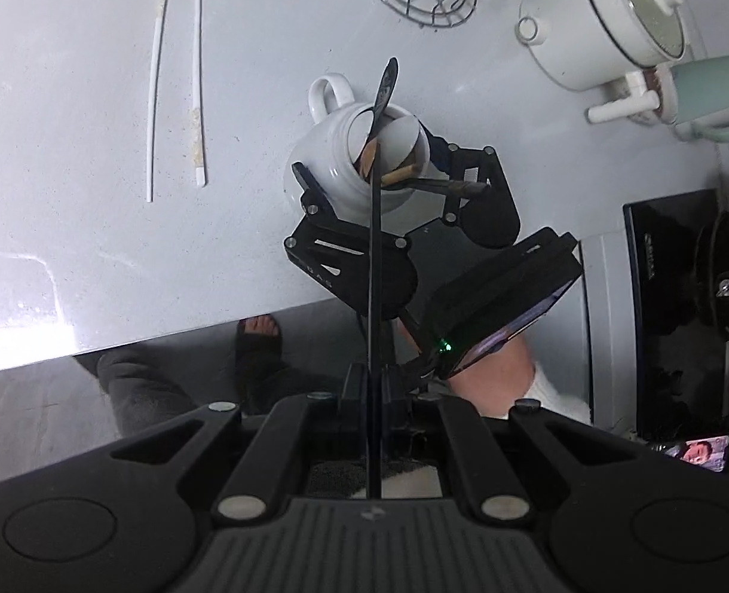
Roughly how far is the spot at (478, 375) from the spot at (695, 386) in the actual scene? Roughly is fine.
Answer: 0.77 m
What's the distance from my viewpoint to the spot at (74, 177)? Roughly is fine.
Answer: 0.32 m
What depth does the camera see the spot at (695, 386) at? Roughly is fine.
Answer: 0.74 m
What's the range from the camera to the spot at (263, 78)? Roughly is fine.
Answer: 0.38 m
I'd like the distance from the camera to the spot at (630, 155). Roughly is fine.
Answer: 0.62 m
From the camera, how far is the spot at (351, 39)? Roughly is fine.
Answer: 0.42 m
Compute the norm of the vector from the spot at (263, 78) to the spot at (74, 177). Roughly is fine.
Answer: 0.20 m
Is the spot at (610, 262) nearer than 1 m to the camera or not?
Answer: yes
